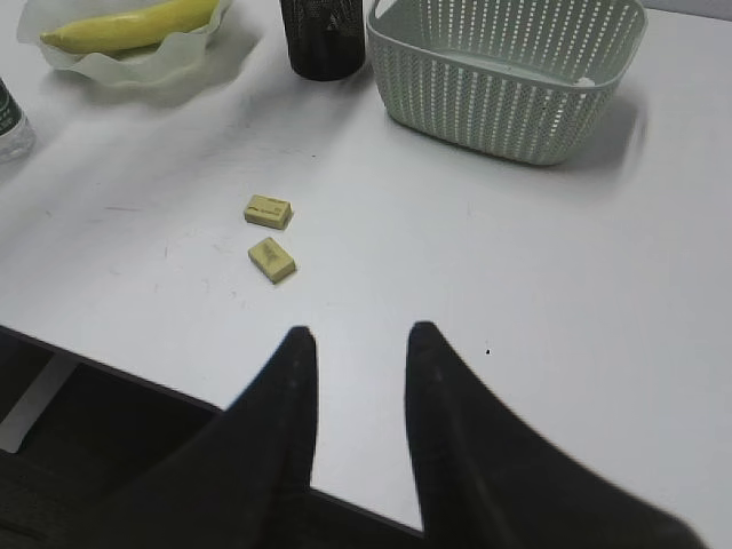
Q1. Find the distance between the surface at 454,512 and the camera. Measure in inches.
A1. 2.9 inches.

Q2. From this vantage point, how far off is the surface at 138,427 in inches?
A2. 40.4 inches.

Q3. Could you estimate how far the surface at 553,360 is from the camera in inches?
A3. 14.1 inches.

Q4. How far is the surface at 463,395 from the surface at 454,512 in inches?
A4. 0.7 inches.

